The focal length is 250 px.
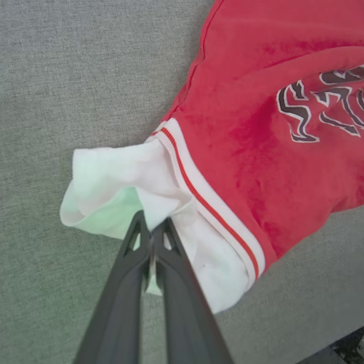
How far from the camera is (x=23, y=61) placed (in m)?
0.134

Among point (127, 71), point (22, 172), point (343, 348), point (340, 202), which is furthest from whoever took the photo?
point (343, 348)

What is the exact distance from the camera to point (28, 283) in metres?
0.124

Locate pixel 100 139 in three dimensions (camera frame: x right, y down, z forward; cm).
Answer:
(-4.8, -2.5, 14.1)

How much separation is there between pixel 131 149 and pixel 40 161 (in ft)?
0.170

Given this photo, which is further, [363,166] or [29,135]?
[363,166]

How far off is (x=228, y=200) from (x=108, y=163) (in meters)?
0.071

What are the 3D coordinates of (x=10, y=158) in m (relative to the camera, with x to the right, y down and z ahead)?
(-0.094, -0.013, 0.125)

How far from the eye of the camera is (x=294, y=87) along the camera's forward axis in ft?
0.574

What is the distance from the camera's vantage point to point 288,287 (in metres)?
0.192

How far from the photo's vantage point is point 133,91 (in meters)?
0.151

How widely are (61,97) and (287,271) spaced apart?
195mm

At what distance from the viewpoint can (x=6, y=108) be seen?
5.03 inches

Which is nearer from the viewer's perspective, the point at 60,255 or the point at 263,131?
the point at 60,255

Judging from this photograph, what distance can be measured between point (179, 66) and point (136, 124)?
5.1 centimetres

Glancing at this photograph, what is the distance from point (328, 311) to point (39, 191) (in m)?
0.232

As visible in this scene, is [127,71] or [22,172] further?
[127,71]

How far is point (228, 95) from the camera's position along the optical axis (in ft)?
0.507

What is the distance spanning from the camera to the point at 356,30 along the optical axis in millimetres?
206

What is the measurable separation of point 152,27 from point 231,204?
127 millimetres

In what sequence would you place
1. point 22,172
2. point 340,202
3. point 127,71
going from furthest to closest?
point 340,202, point 127,71, point 22,172

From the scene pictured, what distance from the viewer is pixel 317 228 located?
0.175m

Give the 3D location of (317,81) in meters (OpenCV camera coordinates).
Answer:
(0.096, -0.072, 0.182)
